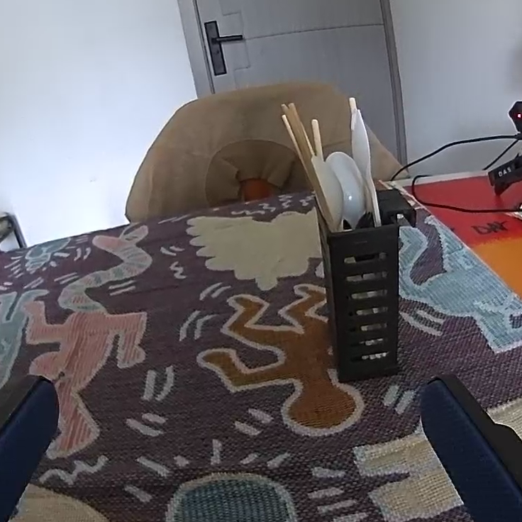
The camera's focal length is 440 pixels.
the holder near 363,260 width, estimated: 4.8 cm.
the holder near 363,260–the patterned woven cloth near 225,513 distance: 17.6 cm.
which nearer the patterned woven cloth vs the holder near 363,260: The patterned woven cloth.
